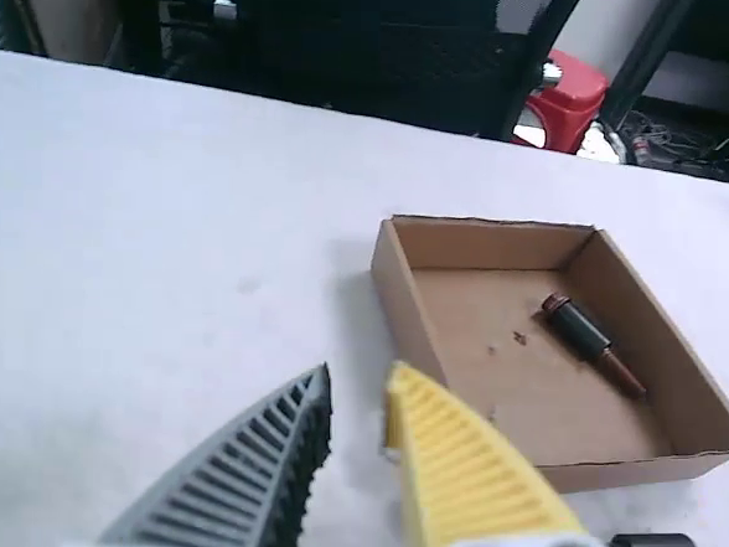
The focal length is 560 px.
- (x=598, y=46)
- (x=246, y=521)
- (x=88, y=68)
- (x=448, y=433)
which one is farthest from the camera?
(x=598, y=46)

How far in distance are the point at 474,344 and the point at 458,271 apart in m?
0.06

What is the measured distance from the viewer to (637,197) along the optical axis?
482 millimetres

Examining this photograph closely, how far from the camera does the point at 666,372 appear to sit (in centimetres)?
31.7

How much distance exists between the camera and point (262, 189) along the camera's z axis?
14.87 inches

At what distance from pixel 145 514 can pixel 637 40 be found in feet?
6.96

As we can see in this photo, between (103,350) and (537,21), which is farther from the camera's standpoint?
(537,21)

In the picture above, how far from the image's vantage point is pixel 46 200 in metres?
0.33

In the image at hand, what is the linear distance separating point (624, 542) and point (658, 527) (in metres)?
0.04

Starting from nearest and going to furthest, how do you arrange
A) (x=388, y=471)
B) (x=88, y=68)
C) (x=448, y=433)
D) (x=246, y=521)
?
(x=246, y=521)
(x=448, y=433)
(x=388, y=471)
(x=88, y=68)

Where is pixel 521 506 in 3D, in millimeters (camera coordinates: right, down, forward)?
(25, 37, 89)

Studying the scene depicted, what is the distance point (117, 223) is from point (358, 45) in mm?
510

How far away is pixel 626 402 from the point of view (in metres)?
0.32

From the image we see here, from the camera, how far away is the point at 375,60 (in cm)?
75.3

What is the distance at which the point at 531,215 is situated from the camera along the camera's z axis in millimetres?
429

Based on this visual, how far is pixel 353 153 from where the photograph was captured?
1.420ft

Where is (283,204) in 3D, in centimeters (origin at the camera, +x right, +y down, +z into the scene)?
(-5.4, -4.6, 37.3)

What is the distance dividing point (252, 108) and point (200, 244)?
0.524ft

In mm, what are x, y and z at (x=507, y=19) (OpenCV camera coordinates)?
(187, -331, 732)

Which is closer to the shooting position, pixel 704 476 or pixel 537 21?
pixel 704 476

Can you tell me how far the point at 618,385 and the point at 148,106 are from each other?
0.37m

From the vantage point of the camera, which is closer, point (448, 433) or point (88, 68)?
point (448, 433)

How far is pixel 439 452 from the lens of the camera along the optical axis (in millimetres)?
102
